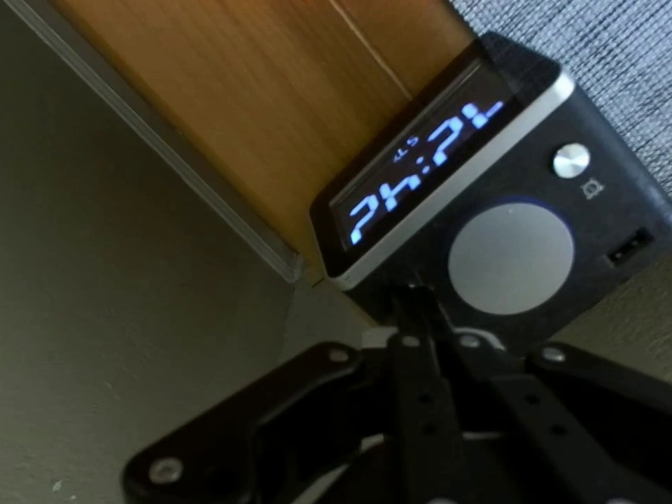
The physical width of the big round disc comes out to 3.9 cm.
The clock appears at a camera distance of 15.9 cm.
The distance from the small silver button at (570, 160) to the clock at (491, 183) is 2.4 cm.
